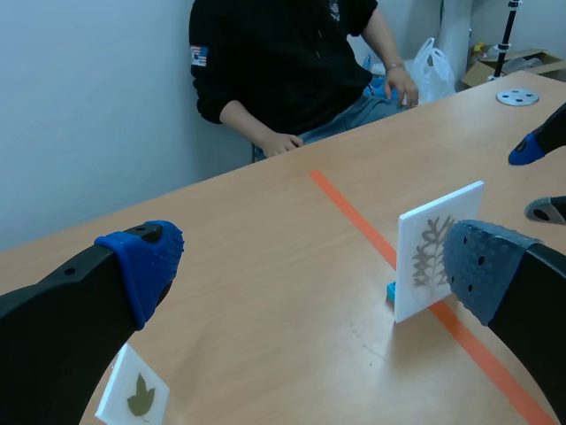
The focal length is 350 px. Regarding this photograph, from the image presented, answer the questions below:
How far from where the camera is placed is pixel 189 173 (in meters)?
1.083

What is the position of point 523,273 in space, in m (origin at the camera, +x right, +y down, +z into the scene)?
(0.054, 0.012, 0.078)

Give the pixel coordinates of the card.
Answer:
(438, 249)

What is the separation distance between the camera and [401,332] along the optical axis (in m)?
0.371

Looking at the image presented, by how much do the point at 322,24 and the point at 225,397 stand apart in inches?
35.70

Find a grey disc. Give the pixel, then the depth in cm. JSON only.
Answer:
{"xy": [517, 96], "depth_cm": 69.9}

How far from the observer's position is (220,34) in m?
0.865

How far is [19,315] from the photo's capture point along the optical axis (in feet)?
0.202

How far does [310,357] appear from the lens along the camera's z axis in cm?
36.7

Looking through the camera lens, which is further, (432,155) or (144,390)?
(432,155)

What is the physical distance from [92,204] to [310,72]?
27.05 inches

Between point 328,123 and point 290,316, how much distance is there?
2.385 ft

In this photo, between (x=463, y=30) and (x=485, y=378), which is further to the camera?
(x=463, y=30)

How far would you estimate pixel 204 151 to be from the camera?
3.559ft

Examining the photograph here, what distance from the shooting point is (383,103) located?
108.1 cm

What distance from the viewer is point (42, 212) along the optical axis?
856mm

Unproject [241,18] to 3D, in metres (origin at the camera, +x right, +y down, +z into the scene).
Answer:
(-0.107, -0.490, 0.841)

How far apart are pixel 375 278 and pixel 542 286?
0.364 meters

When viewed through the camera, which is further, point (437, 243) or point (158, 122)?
point (158, 122)
